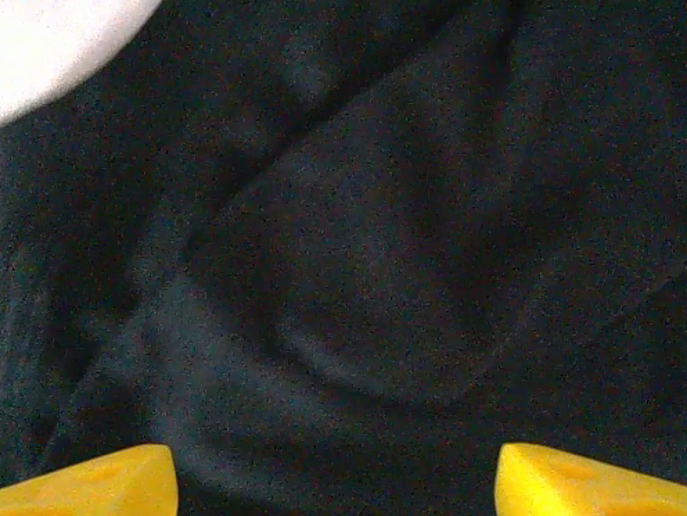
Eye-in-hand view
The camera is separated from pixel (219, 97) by 13.3 cm.
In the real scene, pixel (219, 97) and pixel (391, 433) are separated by 10.5 cm, point to point.
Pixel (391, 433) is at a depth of 16.0 cm.
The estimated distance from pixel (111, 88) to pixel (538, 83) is 12.7 cm.
